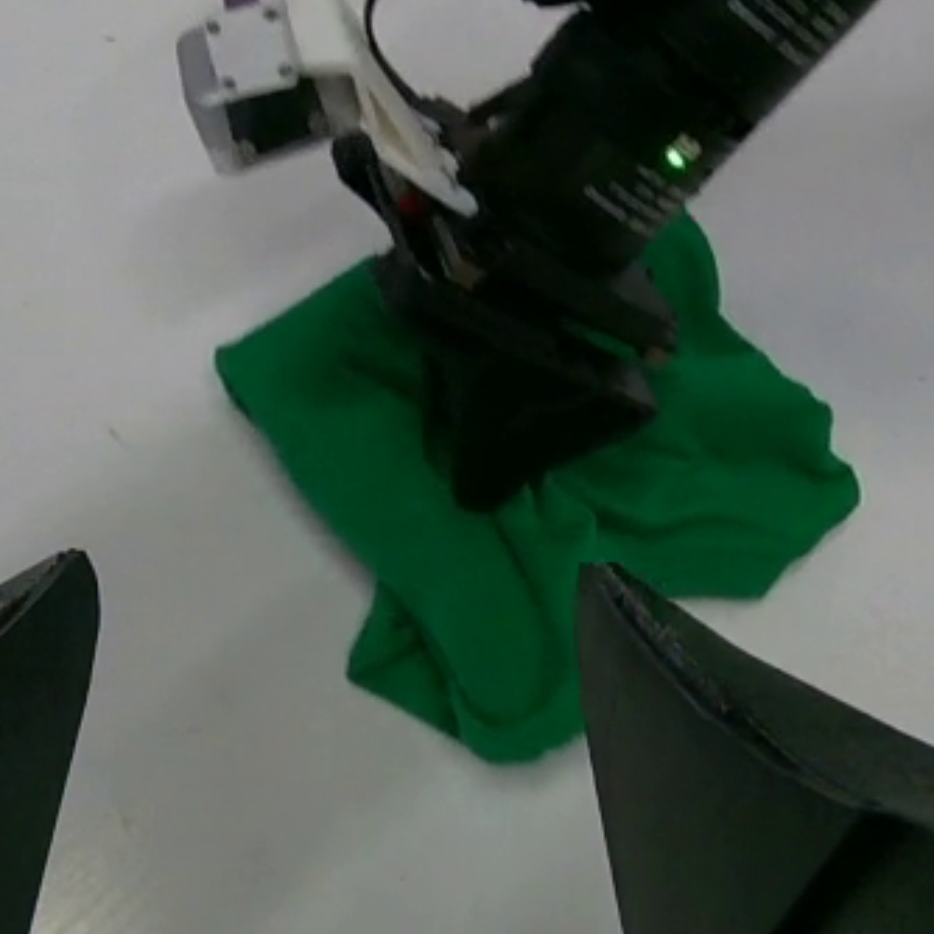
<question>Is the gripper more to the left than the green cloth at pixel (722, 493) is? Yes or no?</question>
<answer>yes</answer>
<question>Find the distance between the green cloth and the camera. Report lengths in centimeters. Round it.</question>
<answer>roughly 41 cm</answer>
